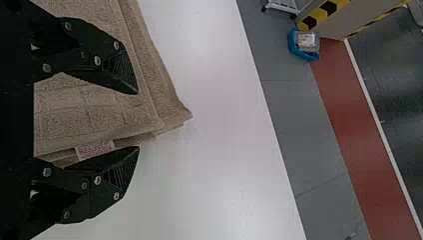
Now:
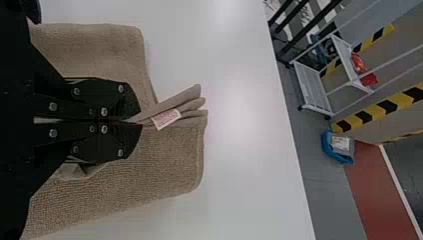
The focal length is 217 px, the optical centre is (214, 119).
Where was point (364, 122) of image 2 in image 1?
[329, 14]
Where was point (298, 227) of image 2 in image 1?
[241, 74]
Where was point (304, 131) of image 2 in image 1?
[270, 33]
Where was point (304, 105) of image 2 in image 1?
[268, 4]
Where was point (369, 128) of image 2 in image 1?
[334, 19]
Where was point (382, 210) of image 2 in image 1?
[344, 99]
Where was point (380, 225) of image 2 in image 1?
[342, 111]
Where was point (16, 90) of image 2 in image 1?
on the gripper
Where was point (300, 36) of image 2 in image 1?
out of view
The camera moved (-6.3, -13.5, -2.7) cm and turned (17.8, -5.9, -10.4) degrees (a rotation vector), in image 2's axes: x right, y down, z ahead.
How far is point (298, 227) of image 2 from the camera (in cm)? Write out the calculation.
Match in image 1: (241, 74)
Lens distortion: small
Without the rotation = (241, 74) rotated by (-17.8, 5.9, 10.4) degrees = (265, 149)
Shift in y = 149 − 227 = -78 px
Pixels from centre = 149 − 119 = 30 px
Depth = (focal length × move down − pixels from centre × move ahead) ÷ shift = (217 × (-13.5) − 30 × (-2.7)) ÷ (-78) = (-2929.5 − (-81)) ÷ (-78) = -2848.5 ÷ (-78) = 36.5 cm
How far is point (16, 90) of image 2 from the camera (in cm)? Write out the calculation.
Match in image 1: it moves with the camera, so can't triangulate
Estimated depth ≈ 9.5 cm
